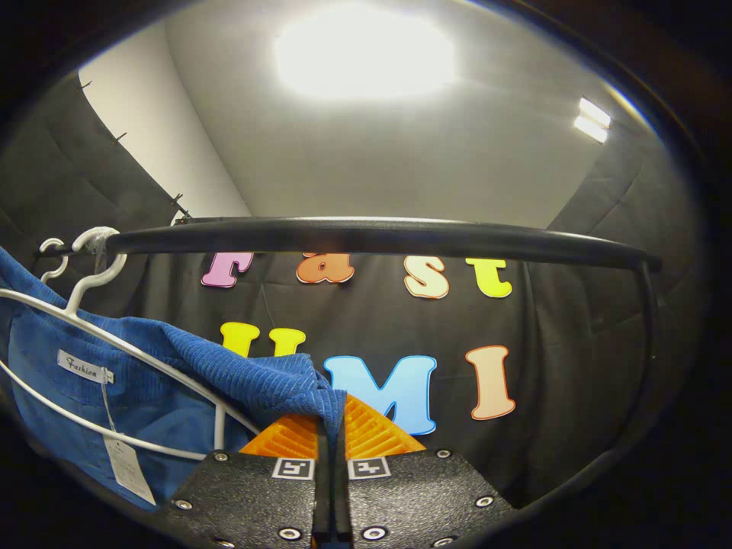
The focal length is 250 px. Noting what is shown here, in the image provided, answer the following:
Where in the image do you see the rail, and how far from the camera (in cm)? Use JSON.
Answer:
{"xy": [375, 237], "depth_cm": 10.2}

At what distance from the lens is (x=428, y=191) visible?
2.350m

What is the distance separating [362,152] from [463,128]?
37.04 inches

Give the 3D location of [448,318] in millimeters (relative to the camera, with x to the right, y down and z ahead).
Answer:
(291, 167, 809)

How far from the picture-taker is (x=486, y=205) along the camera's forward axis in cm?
238.7

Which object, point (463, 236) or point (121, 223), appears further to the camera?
point (121, 223)

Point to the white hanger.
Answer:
(71, 318)

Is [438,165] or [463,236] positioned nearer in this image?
[463,236]

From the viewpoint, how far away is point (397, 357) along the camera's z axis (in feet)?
2.366

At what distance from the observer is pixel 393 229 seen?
101 millimetres

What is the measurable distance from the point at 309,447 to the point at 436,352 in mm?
729

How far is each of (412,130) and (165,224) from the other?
1964 millimetres

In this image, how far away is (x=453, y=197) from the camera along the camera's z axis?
236.4 cm

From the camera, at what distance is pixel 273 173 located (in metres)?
2.188

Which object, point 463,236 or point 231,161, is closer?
point 463,236

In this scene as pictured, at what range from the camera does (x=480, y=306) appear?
0.836m

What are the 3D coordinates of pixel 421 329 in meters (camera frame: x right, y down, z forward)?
(0.189, 0.203, 0.783)

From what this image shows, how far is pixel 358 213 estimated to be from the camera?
2.740 m

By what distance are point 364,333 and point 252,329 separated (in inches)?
15.25
